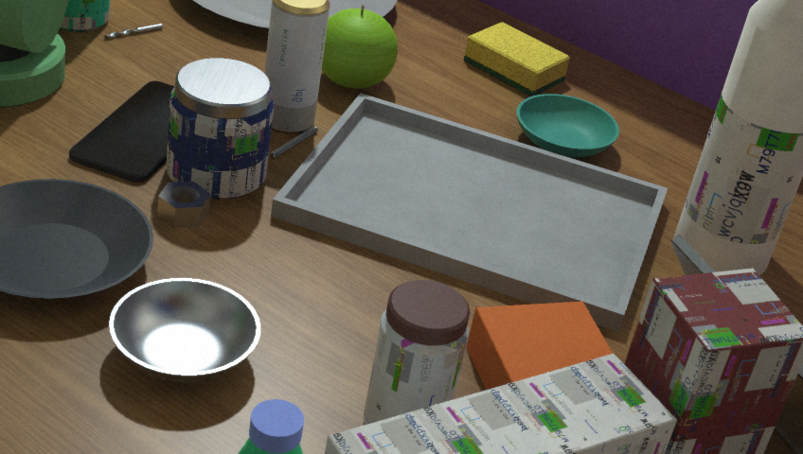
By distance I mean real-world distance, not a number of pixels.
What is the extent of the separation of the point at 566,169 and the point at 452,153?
0.111 m

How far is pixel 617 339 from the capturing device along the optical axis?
109.7 cm

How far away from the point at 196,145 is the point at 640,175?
0.448 m

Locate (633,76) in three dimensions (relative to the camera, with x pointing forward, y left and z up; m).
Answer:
(1.486, -0.259, 0.168)

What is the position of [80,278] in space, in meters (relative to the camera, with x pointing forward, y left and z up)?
(1.049, 0.253, -0.041)

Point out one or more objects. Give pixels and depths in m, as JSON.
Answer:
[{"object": "nut", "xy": [184, 204], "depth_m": 1.123}, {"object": "plate", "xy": [68, 238], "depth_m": 1.088}]

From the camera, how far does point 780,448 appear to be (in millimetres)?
1017

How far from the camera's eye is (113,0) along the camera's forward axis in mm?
1445

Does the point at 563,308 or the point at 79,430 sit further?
the point at 563,308

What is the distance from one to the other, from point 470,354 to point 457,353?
0.477 feet

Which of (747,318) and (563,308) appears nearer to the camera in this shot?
(747,318)

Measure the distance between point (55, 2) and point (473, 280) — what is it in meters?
0.476

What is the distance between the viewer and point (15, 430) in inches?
35.96

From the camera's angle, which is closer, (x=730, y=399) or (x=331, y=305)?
(x=730, y=399)

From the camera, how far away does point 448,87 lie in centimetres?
140.0

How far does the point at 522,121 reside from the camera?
1.313m

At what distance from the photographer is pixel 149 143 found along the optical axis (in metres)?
1.213

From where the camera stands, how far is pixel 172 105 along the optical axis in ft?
3.737
